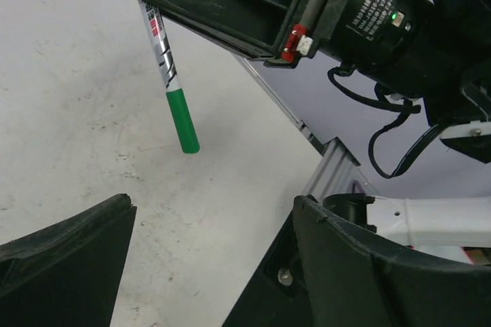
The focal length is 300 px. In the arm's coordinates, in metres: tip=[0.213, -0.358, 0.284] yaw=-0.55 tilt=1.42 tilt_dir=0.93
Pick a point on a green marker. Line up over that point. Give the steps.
Green marker: pixel (151, 15)
Spot straight below the gripper: (98, 273)
Error right in the image ≈ -0.049 m, ignoring height (the point only appears right of the landing spot because of the viewpoint)
Error up in the image ≈ 0.092 m
Image right, in the arm's axes = (cos(yaw), sin(yaw)) = (cos(-0.55), sin(-0.55)) = (0.853, -0.523)
Image up, in the arm's axes = (-sin(yaw), cos(yaw)) = (0.523, 0.853)
Move = error right · image right + error up · image up = -0.049 · (0.853, -0.523) + 0.092 · (0.523, 0.853) = (0.006, 0.104) m
New position = tip + move = (0.213, -0.358) + (0.006, 0.104) = (0.219, -0.254) m
Length of the move = √(0.006² + 0.104²) = 0.104 m
Lined up before the move (within 0.02 m)? 0.104 ≥ 0.02, so no
